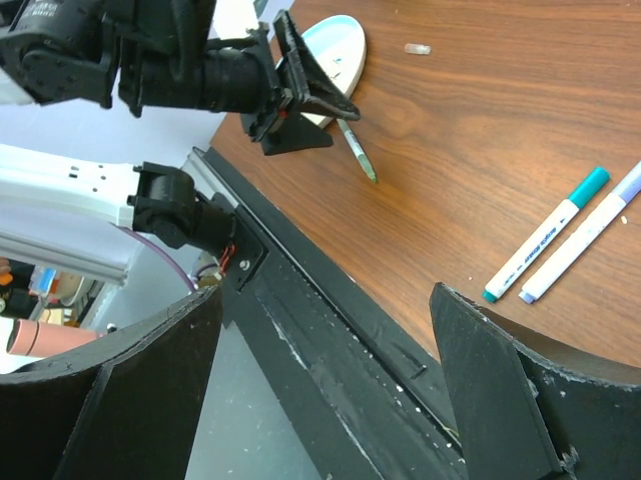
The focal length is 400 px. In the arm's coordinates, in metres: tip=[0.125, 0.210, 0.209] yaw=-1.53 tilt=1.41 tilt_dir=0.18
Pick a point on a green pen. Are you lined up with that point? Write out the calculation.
Green pen: at (351, 137)
Going straight down, the gripper lands at: (509, 365)
Offset right in the picture ≈ -0.122 m
Offset up in the picture ≈ 0.277 m
Picture right, in the arm's axes = (cos(yaw), sin(yaw)) = (cos(-1.53), sin(-1.53)) = (0.041, -0.999)
Picture up, in the arm's axes = (-sin(yaw), cos(yaw)) = (0.999, 0.041)
Move = offset right * picture right + offset up * picture up = -0.122 * (0.041, -0.999) + 0.277 * (0.999, 0.041) = (0.272, 0.133) m
Goal = tip + move = (0.125, 0.210) + (0.272, 0.133) = (0.397, 0.343) m
Length of the move = sqrt(0.272^2 + 0.133^2) = 0.303 m
Lined up (within 0.02 m)? 0.303 >= 0.02, so no
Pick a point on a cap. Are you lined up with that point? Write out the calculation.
Cap: at (597, 179)
Going straight down, the gripper lands at: (509, 365)
Offset right in the picture ≈ 0.089 m
Offset up in the picture ≈ 0.114 m
Picture right, in the arm's axes = (cos(yaw), sin(yaw)) = (cos(-1.53), sin(-1.53)) = (0.041, -0.999)
Picture up, in the arm's axes = (-sin(yaw), cos(yaw)) = (0.999, 0.041)
Move = offset right * picture right + offset up * picture up = 0.089 * (0.041, -0.999) + 0.114 * (0.999, 0.041) = (0.118, -0.084) m
Goal = tip + move = (0.125, 0.210) + (0.118, -0.084) = (0.243, 0.126) m
Length of the move = sqrt(0.118^2 + (-0.084)^2) = 0.145 m
Lined up (within 0.02 m)? 0.145 >= 0.02, so no
